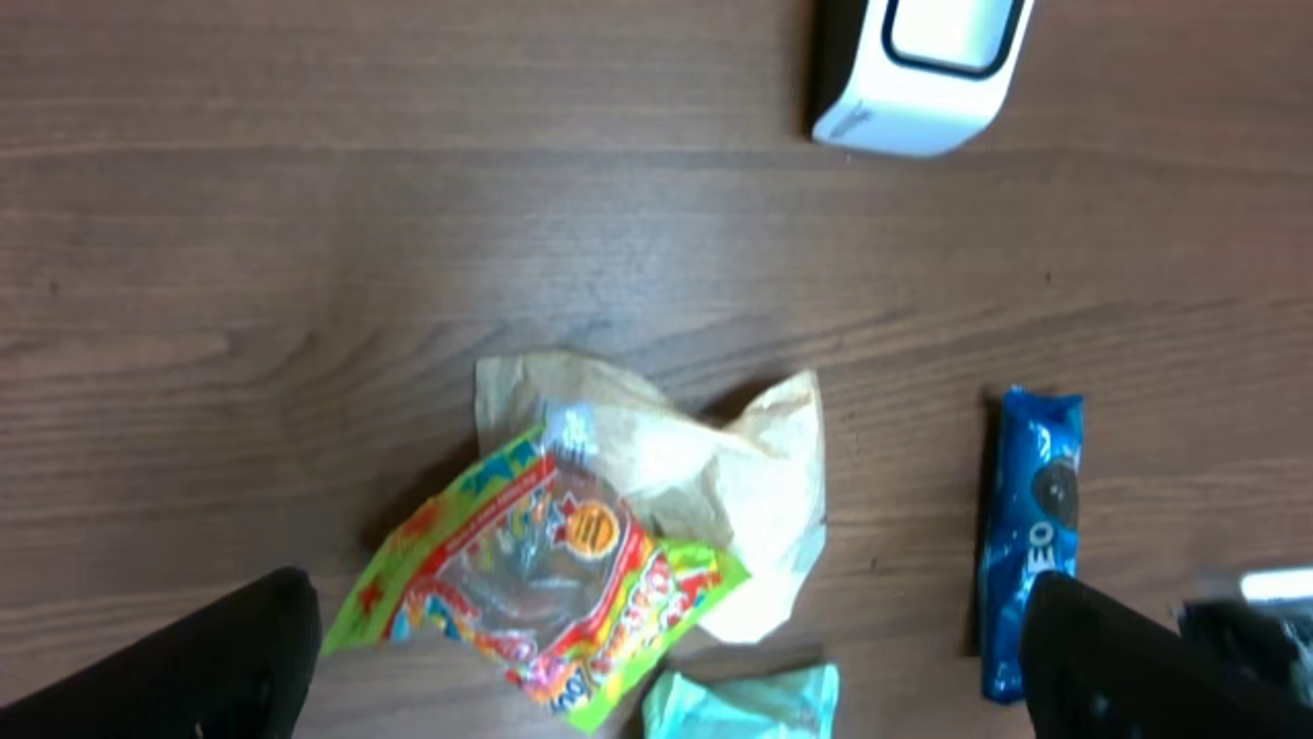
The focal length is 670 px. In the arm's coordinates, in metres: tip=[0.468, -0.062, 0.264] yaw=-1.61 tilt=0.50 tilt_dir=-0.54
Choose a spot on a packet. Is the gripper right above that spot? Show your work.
Packet: at (1032, 540)
Where the gripper would land: (539, 436)
Gap right in the image ≈ 0.293 m
Gap up in the image ≈ -0.072 m
Image right, in the arm's axes = (cos(yaw), sin(yaw)) = (cos(-1.61), sin(-1.61)) = (-0.039, -0.999)
Image up, in the arm's axes = (-sin(yaw), cos(yaw)) = (0.999, -0.039)
Move = gap right * image right + gap up * image up = 0.293 * (-0.039, -0.999) + (-0.072) * (0.999, -0.039) = (-0.083, -0.290) m
Target = tip + move = (0.468, -0.062) + (-0.083, -0.290) = (0.385, -0.352) m
Length of the move = sqrt((-0.083)^2 + (-0.290)^2) = 0.302 m
Lined up (within 0.02 m)? 0.302 >= 0.02, so no
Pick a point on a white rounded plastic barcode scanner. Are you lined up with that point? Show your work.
White rounded plastic barcode scanner: at (913, 54)
Where the gripper would land: (539, 436)
Gap right in the image ≈ 0.179 m
Gap up in the image ≈ 0.186 m
Image right, in the arm's axes = (cos(yaw), sin(yaw)) = (cos(-1.61), sin(-1.61)) = (-0.039, -0.999)
Image up, in the arm's axes = (-sin(yaw), cos(yaw)) = (0.999, -0.039)
Move = gap right * image right + gap up * image up = 0.179 * (-0.039, -0.999) + 0.186 * (0.999, -0.039) = (0.179, -0.186) m
Target = tip + move = (0.468, -0.062) + (0.179, -0.186) = (0.647, -0.248) m
Length of the move = sqrt(0.179^2 + (-0.186)^2) = 0.258 m
Lined up (within 0.02 m)? 0.258 >= 0.02, so no
